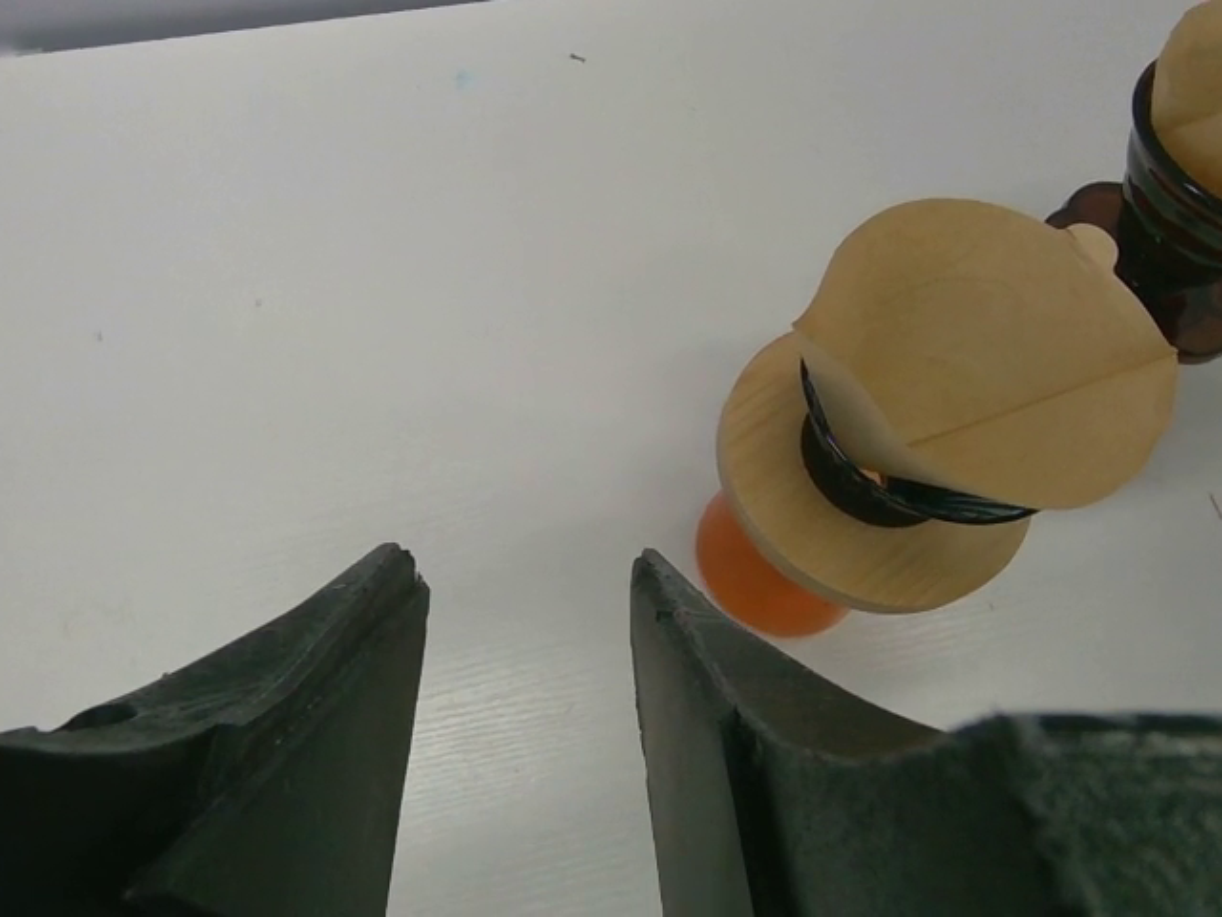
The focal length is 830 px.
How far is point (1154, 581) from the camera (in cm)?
45.0
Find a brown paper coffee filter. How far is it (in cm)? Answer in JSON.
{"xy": [991, 362], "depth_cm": 24.3}
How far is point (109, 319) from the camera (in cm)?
48.0
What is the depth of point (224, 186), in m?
0.52
